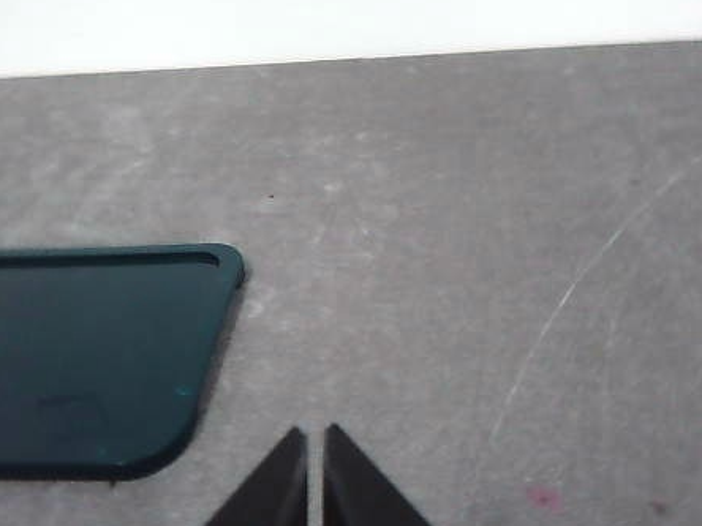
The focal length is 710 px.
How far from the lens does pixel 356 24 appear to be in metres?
0.675

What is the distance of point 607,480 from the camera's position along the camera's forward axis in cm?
25.7

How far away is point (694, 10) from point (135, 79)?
51.8 cm

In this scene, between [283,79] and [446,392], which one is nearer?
[446,392]

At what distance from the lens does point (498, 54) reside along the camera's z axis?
2.225ft

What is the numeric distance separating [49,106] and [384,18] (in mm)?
318

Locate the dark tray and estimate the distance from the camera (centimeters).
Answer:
(16,360), 32.7 centimeters

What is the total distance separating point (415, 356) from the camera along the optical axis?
31.9 centimetres

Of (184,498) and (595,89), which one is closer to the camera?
(184,498)

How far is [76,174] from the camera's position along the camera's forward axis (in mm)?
510

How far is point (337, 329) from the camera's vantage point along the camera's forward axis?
0.339 meters

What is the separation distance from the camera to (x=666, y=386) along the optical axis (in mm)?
296

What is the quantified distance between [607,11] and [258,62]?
32.4 centimetres

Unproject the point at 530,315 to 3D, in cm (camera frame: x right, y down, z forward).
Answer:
(8.4, 2.5, 34.1)

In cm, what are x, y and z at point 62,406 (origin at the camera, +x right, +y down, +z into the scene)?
(-12.3, 6.2, 29.8)

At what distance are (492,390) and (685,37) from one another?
515 millimetres

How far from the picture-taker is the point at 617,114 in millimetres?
537

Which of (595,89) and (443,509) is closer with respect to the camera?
(443,509)
